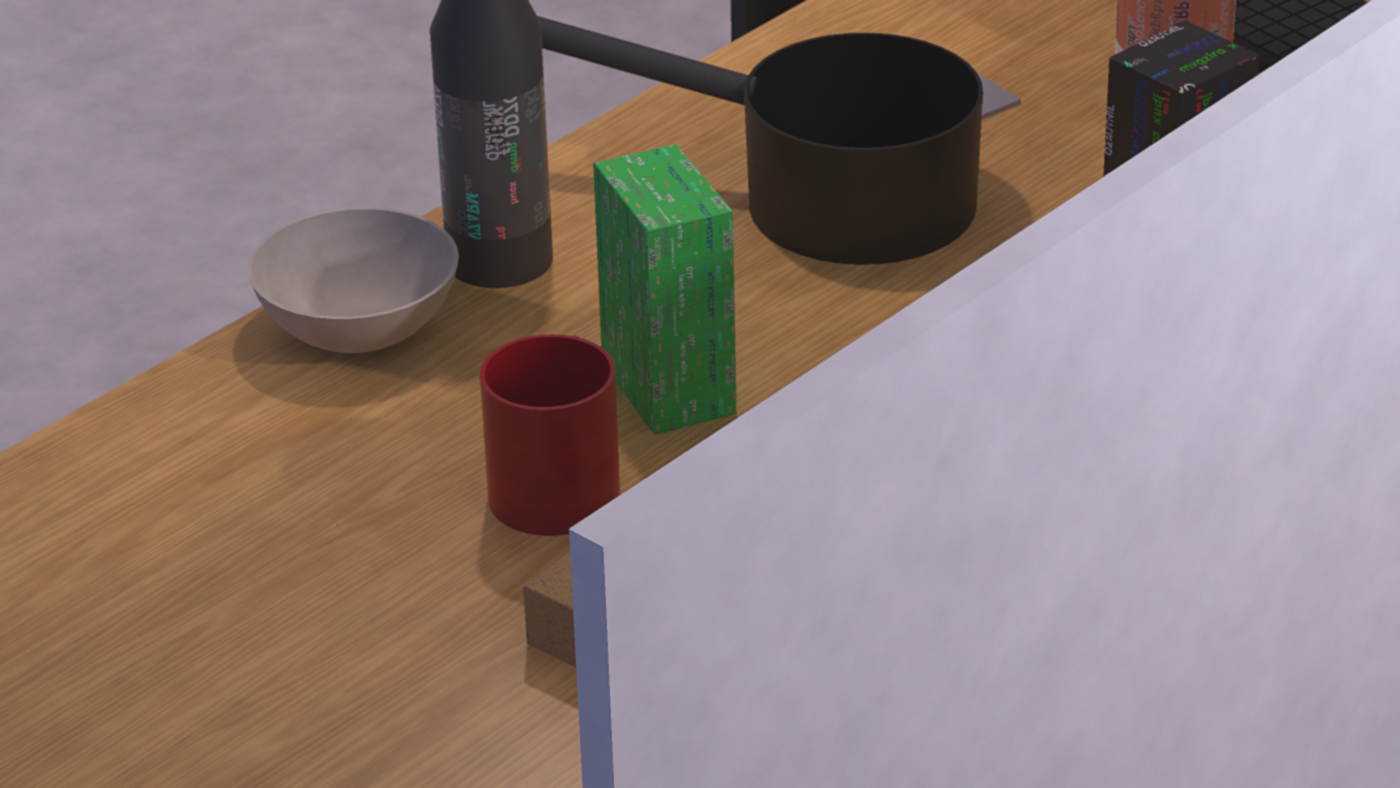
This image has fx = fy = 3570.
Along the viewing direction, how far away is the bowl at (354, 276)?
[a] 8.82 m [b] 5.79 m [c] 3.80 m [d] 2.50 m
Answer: d
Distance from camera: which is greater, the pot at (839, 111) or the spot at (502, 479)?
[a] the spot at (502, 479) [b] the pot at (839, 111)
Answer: b
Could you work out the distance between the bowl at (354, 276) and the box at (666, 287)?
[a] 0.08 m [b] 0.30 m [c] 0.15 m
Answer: b
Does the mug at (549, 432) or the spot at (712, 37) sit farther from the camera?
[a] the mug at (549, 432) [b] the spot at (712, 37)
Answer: b
